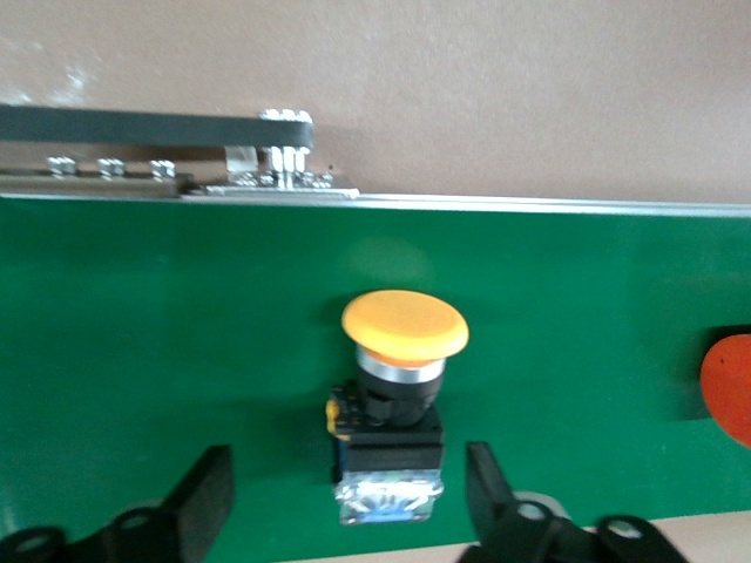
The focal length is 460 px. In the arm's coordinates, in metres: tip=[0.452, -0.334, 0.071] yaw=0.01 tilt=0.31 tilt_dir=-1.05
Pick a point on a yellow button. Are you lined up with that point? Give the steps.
Yellow button: pixel (392, 405)
Where the gripper would land: (350, 458)
Offset right in the picture ≈ 0.013 m
Offset up in the picture ≈ 0.029 m
Picture right, in the arm's axes = (cos(yaw), sin(yaw)) = (cos(0.01), sin(0.01)) = (1.000, 0.010)
Picture up, in the arm's axes = (-sin(yaw), cos(yaw)) = (-0.010, 1.000)
Move = offset right · picture right + offset up · picture up = 0.013 · (1.000, 0.010) + 0.029 · (-0.010, 1.000) = (0.013, 0.029) m
New position = tip + move = (0.452, -0.334) + (0.013, 0.029) = (0.465, -0.305) m
Length of the move = √(0.013² + 0.029²) = 0.032 m
Lined up (within 0.02 m)? 0.032 ≥ 0.02, so no
